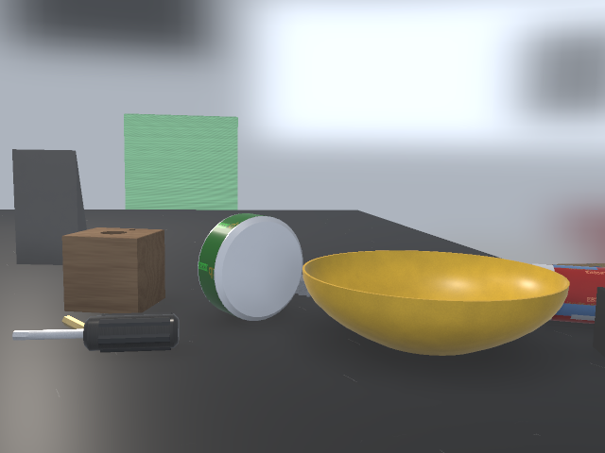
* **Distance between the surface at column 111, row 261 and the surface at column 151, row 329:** 4.6 in
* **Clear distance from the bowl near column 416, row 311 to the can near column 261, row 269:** 0.7 in
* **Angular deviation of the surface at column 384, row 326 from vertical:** 40 degrees
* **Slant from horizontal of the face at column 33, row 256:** 90 degrees
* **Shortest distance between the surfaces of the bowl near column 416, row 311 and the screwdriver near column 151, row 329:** 3.6 in
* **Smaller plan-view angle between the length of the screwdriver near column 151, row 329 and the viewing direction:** 81 degrees
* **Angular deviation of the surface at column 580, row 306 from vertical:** 12 degrees
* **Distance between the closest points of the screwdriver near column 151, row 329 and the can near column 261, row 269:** 1.8 in
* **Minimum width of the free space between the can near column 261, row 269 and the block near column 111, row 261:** 2.1 in
